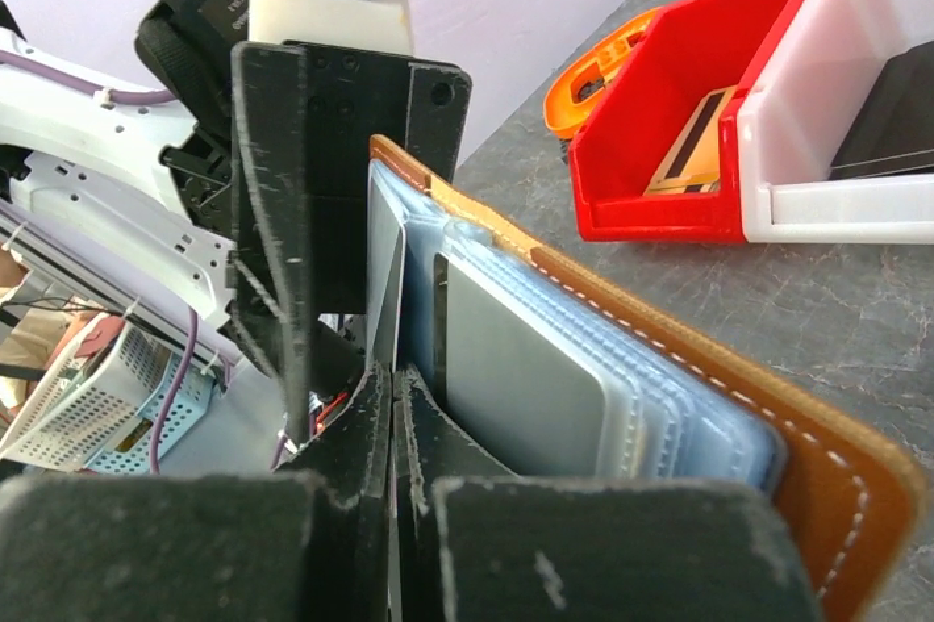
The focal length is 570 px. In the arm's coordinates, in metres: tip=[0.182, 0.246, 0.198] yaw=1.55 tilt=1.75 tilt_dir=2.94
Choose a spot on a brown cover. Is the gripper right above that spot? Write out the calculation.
Brown cover: pixel (850, 497)
Where the gripper would land: (707, 620)
Error right in the picture ≈ 0.071 m
Error up in the picture ≈ -0.077 m, after correcting for the viewing angle (in raw pixels, the point is above the landing spot)
Picture right, in the arm's axes = (cos(yaw), sin(yaw)) = (cos(1.55), sin(1.55)) = (0.021, 1.000)
Picture up, in the arm's axes = (-sin(yaw), cos(yaw)) = (-1.000, 0.021)
Move = error right × picture right + error up × picture up = 0.071 × (0.021, 1.000) + (-0.077) × (-1.000, 0.021) = (0.078, 0.069) m
New position = tip + move = (0.182, 0.246) + (0.078, 0.069) = (0.260, 0.315) m
Length of the move = √(0.078² + 0.069²) = 0.104 m
Lined up (within 0.02 m)? 0.104 ≥ 0.02, so no
